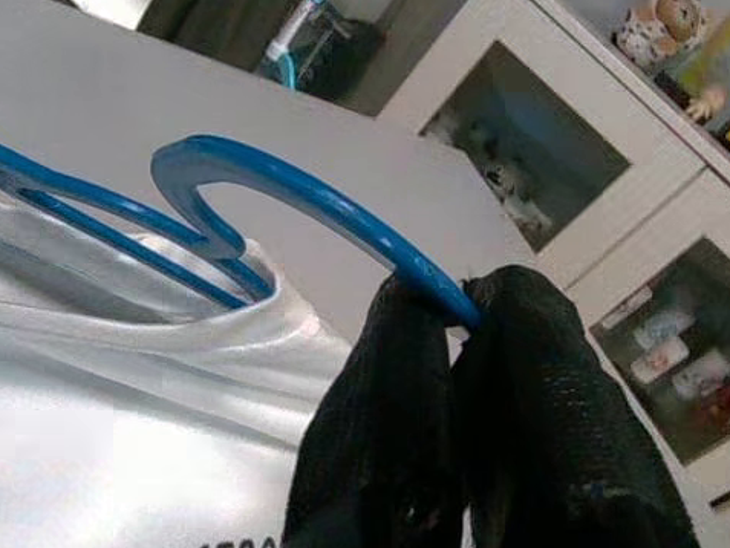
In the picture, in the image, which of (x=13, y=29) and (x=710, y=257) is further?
(x=710, y=257)

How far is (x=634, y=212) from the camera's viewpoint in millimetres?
779

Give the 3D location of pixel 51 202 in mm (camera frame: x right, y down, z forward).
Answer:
(-81, -19, 165)

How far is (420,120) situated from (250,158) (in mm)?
804

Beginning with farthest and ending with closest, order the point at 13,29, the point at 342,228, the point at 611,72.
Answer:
the point at 611,72 > the point at 13,29 > the point at 342,228

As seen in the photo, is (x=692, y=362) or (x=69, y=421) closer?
(x=69, y=421)

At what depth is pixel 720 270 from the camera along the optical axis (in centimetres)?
77.5

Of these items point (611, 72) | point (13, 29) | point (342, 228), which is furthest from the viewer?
point (611, 72)

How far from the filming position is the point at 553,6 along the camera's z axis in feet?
2.477

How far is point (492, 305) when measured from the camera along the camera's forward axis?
8.0 cm

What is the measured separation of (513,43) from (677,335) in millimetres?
471

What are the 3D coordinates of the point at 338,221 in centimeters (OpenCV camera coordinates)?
(-0.3, -0.7, 7.6)

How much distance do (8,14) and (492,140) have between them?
60.6 cm

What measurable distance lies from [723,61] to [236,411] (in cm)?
97.3

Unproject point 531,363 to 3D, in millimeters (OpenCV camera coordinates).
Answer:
(18, 10, 68)

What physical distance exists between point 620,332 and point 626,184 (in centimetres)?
24.4

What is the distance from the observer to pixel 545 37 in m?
0.759

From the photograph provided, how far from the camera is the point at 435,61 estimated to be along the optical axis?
0.819 metres

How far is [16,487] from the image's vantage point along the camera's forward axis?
0.197 meters

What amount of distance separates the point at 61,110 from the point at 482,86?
1.971 feet

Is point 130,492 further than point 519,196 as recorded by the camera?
No

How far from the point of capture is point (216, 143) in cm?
8.2

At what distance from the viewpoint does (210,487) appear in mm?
225
